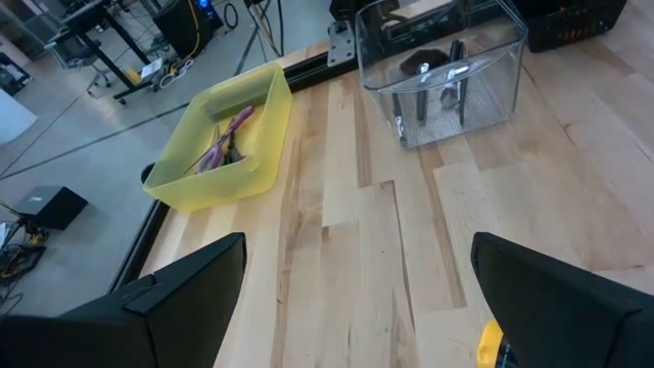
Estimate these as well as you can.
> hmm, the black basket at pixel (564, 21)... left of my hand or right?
right
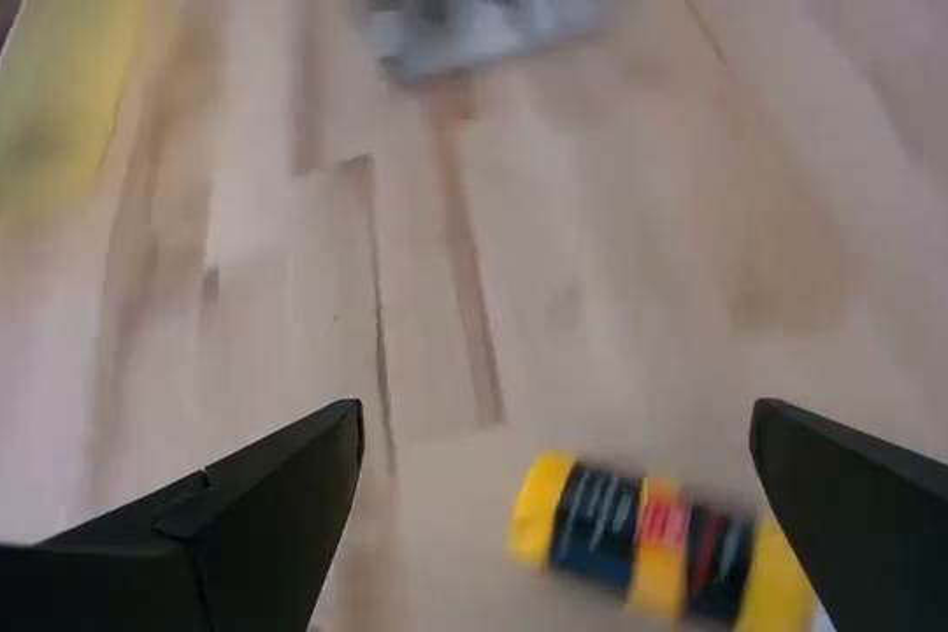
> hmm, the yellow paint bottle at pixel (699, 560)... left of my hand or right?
right
